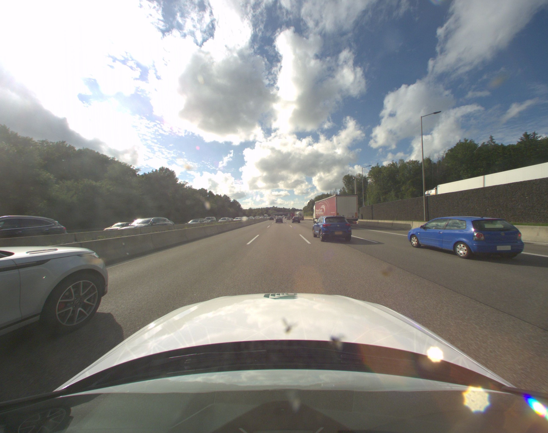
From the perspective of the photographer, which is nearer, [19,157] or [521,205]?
[521,205]

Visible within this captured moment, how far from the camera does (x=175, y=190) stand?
65664 mm

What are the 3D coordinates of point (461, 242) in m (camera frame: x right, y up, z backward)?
(6.29, -0.93, -7.03)

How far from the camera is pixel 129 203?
152 feet

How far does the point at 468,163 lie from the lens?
6430 centimetres

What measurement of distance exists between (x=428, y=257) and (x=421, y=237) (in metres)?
2.23

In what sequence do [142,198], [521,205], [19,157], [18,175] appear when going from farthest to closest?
1. [142,198]
2. [19,157]
3. [18,175]
4. [521,205]

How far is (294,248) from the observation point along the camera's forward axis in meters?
9.62

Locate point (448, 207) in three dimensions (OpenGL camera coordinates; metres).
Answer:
(16.93, 0.74, -20.36)

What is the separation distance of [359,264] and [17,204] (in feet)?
136

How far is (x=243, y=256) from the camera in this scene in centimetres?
805

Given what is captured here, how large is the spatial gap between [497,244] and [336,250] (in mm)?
4821

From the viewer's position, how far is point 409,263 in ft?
20.8

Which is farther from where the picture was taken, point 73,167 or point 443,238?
point 73,167

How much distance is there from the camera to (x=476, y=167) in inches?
2551

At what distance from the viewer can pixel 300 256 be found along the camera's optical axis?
772 centimetres

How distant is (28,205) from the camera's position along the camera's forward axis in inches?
1105

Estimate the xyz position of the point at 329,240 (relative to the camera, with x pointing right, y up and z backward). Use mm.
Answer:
(2747, -1308, -10876)

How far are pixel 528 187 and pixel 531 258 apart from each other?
43.1 ft

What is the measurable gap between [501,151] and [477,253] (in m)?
96.8

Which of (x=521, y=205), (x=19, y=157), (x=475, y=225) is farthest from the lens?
(x=19, y=157)

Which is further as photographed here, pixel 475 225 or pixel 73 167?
pixel 73 167

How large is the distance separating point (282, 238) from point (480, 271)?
10.4 m
